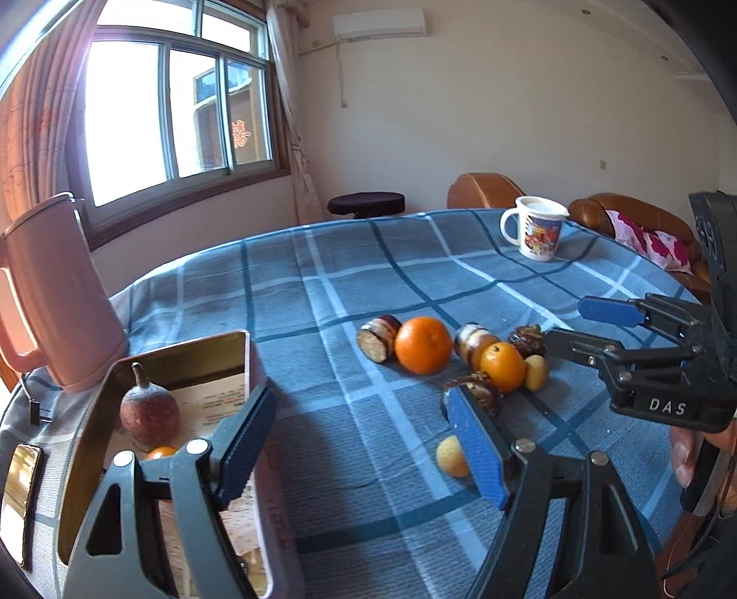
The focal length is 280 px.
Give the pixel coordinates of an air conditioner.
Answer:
(378, 23)

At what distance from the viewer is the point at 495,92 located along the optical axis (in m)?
1.65

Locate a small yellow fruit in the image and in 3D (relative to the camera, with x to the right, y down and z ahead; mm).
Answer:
(449, 457), at (51, 81, 141)

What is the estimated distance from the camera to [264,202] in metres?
1.85

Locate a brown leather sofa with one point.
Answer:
(635, 212)

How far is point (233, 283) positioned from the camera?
36.1cm

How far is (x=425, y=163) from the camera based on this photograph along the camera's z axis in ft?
7.12

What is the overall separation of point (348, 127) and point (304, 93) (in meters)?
0.56

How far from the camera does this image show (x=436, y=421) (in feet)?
0.60

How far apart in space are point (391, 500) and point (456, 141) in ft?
8.49

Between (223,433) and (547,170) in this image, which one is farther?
(547,170)

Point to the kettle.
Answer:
[55,295]

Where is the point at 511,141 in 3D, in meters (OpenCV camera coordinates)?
(1.329, -1.521, 1.858)

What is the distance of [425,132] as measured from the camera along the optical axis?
2011mm

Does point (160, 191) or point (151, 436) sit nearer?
point (151, 436)

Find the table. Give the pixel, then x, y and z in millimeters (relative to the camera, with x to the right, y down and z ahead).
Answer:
[414,276], at (75, -54, 383)

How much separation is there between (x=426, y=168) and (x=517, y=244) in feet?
6.93

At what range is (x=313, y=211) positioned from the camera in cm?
233.4

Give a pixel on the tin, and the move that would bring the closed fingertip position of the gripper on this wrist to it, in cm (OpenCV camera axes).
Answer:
(182, 352), offset (-15.3, -0.2, 7.7)

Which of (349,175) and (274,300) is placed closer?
(274,300)

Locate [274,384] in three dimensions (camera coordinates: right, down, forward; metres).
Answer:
(-0.074, 0.059, 0.229)

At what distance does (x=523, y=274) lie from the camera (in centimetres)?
37.2

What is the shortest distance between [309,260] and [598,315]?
35.8cm
